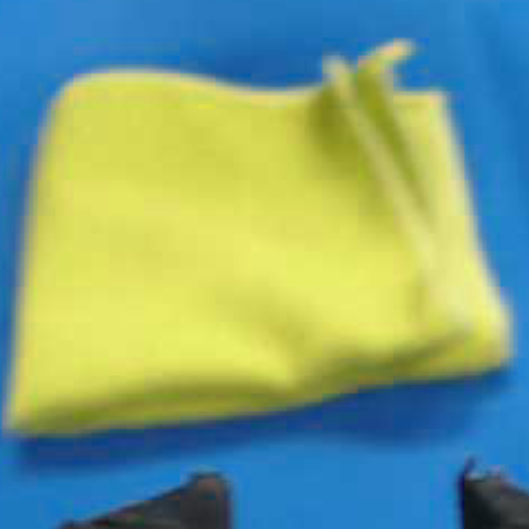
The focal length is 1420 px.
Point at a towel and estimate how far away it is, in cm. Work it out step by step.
Pixel: (247, 245)
Edge pixels: (19, 260), (475, 213)
Size in pixels = √((475 − 19)² + (260 − 213)²) = 458 px
Actual size ≈ 14.9 cm
Distance = focal length × actual size ÷ size in pixels = 1420 × 14.9 ÷ 458 = 46.2 cm
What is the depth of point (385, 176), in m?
0.461
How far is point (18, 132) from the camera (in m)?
0.524
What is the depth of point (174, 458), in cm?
43.0
